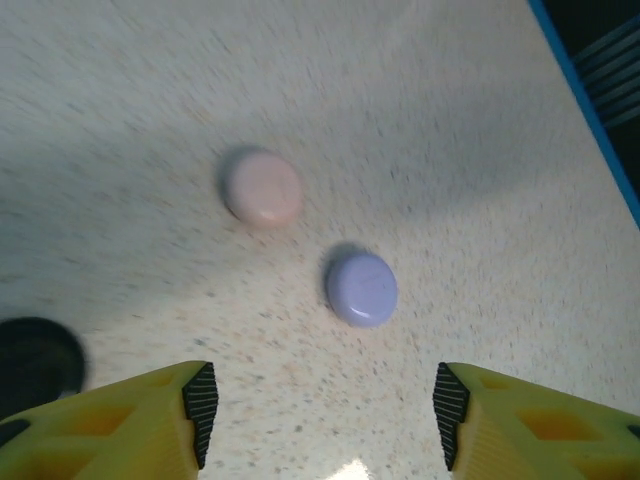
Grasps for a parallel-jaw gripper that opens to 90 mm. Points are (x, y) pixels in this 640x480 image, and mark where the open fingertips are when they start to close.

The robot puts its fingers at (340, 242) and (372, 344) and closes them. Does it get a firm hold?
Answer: Yes

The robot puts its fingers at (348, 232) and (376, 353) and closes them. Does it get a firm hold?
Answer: Yes

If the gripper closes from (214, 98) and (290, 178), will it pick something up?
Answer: No

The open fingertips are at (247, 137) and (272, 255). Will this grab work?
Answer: Yes

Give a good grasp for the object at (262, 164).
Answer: [[218, 155], [301, 233]]

